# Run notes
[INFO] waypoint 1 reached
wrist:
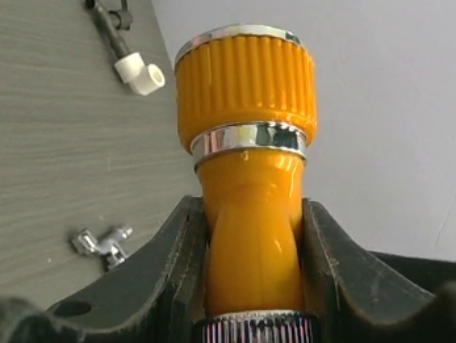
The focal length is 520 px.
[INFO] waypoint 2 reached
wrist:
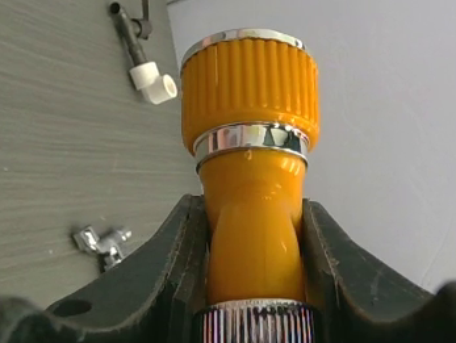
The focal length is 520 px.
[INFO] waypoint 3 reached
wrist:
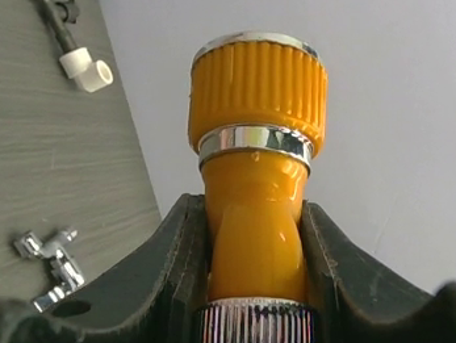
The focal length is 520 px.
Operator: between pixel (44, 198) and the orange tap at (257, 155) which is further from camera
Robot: pixel (44, 198)
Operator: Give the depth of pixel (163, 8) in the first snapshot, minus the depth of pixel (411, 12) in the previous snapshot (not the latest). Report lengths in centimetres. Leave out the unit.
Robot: 12.9
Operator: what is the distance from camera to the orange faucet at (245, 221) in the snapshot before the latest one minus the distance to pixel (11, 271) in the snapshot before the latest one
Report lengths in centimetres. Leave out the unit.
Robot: -35.1
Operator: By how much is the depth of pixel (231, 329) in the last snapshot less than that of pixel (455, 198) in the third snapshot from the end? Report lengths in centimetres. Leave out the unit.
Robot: 63.6
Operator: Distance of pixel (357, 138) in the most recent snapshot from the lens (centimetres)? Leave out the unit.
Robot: 78.7
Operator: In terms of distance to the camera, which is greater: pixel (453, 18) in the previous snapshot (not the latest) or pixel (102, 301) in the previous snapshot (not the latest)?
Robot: pixel (453, 18) in the previous snapshot (not the latest)
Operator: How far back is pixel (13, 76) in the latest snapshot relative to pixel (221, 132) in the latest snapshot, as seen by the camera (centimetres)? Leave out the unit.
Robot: 46.8
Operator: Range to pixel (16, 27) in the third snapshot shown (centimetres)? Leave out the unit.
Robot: 62.6
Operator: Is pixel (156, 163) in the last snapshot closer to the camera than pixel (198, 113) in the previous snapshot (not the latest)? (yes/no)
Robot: no
